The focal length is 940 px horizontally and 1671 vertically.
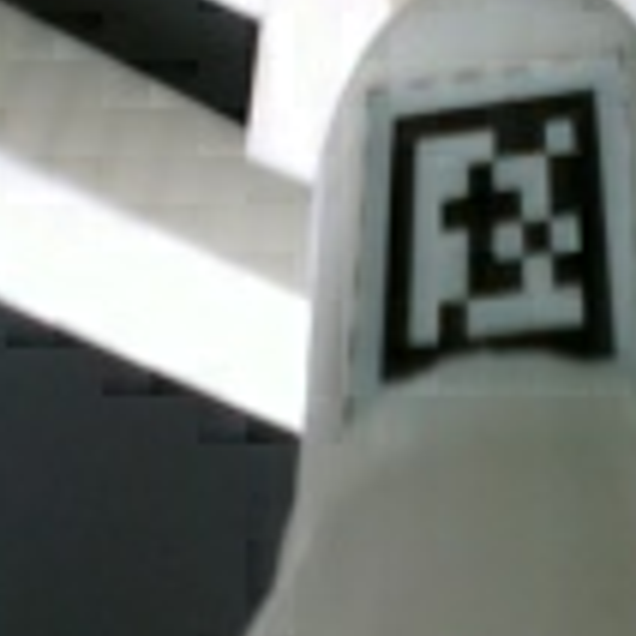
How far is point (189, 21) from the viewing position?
0.212 meters

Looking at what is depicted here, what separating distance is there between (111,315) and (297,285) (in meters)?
0.038

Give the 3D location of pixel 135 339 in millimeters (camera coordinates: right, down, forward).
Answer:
(-38, 3, 206)

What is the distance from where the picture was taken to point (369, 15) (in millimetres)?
148

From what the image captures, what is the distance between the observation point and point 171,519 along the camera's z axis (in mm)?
262

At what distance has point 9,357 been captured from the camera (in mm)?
248

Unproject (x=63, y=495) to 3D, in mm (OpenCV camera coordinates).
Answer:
(-66, 26, 262)

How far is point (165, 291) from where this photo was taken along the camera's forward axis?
202mm

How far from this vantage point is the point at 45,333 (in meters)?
0.245

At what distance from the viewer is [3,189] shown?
0.638 ft

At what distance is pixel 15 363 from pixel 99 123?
0.060 metres

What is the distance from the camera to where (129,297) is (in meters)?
0.202

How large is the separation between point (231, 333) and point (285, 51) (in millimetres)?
61

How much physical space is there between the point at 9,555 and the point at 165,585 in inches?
1.62

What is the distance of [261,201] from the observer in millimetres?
212

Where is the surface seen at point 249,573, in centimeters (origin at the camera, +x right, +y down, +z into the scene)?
(-1.9, 4.0, 26.7)

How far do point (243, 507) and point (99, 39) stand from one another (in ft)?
0.265
